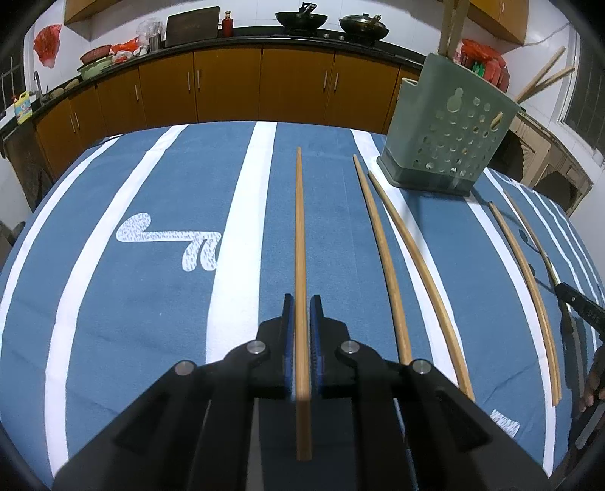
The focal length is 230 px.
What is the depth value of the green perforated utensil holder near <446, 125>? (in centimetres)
about 16 cm

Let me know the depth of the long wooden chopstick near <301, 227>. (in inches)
about 7 in

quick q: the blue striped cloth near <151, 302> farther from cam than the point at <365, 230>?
no

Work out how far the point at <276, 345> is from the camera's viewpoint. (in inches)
about 3 in

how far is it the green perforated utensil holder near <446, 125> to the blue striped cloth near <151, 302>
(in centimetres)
about 27 cm

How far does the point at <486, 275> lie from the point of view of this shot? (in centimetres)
about 16 cm

